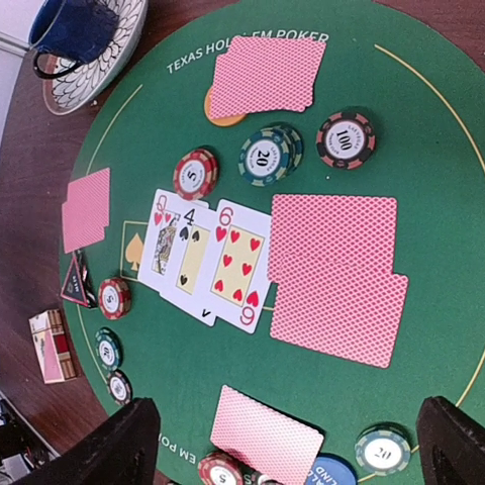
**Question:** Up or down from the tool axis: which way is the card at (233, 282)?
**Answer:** down

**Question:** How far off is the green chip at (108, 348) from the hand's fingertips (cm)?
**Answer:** around 29.1 centimeters

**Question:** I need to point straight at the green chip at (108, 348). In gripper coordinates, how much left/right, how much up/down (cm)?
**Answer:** 18.3 centimeters to the left / 14.0 centimeters down

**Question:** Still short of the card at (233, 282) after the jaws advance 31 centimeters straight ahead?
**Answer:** no

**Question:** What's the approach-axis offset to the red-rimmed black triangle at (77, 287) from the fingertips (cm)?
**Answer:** around 21.9 centimeters

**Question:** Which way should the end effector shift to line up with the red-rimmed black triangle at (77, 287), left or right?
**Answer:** left

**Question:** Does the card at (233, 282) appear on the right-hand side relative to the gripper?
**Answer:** no

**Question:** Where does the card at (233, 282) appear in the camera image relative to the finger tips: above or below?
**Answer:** above

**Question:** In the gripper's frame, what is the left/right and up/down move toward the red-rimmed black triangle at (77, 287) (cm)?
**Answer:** 23.0 centimeters to the left / 9.4 centimeters down

